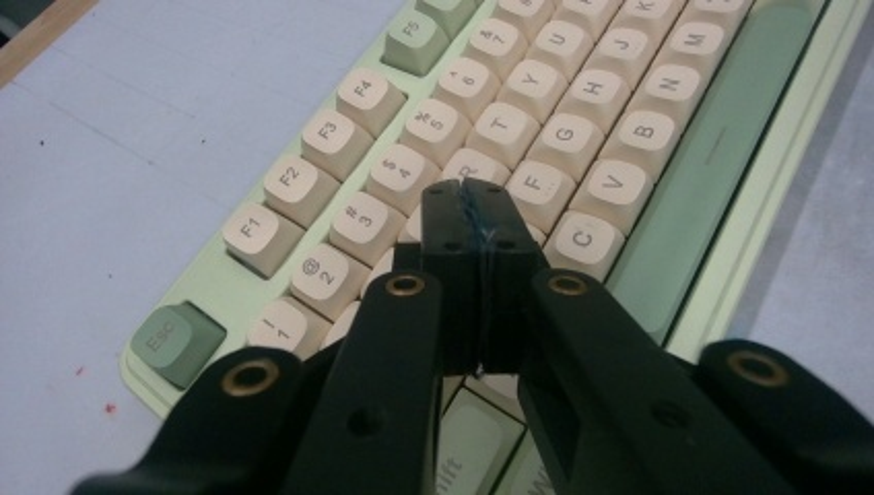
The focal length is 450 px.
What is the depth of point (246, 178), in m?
0.193
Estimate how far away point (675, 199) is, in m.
0.116
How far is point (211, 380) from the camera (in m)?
0.061
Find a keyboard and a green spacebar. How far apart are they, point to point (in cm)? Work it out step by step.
Keyboard: at (631, 108), depth ≈ 13.2 cm
Green spacebar: at (650, 279), depth ≈ 10.9 cm
Offset in the image plane ≈ 5.0 cm
Depth offset = 13.2 − 10.9 = 2.3 cm
Straight-line distance = √(offset in the image plane² + depth offset²) = √(5.0² + 2.3²) = 5.5 cm
